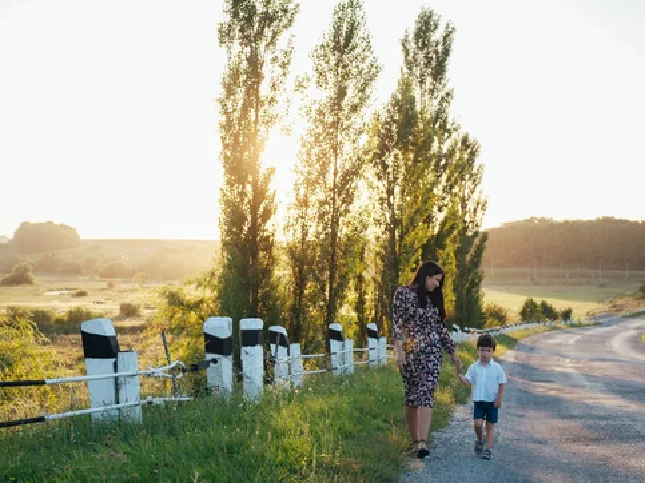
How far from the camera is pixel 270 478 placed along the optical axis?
4504 millimetres

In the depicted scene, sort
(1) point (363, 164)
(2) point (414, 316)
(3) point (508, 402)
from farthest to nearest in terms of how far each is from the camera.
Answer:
(1) point (363, 164), (3) point (508, 402), (2) point (414, 316)

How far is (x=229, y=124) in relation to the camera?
61.6 feet

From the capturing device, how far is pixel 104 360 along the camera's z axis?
5.36 m

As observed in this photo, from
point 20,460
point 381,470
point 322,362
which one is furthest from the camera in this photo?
point 322,362

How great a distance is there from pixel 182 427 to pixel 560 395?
966 cm

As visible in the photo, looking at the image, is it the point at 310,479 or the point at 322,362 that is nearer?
the point at 310,479

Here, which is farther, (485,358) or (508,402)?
(508,402)

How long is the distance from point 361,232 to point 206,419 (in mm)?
15637

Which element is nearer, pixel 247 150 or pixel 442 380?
pixel 442 380

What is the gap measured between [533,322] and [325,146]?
49153 mm

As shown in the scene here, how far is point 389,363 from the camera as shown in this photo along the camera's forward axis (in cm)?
1590

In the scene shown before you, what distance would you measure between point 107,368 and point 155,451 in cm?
100

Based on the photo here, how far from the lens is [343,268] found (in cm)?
2068

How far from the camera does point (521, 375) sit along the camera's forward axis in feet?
60.6

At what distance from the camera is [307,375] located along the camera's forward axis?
11.3 meters

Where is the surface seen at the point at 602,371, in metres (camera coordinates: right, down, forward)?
(8.74, 4.06, 19.84)

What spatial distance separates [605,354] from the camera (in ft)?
101

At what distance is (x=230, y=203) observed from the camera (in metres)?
18.5

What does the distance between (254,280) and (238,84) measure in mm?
5766

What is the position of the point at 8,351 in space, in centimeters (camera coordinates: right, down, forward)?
(-638, 224, 1336)

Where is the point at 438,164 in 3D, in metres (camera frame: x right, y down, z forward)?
(4.58, -3.03, 25.26)

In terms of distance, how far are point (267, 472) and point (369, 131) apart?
58.1ft
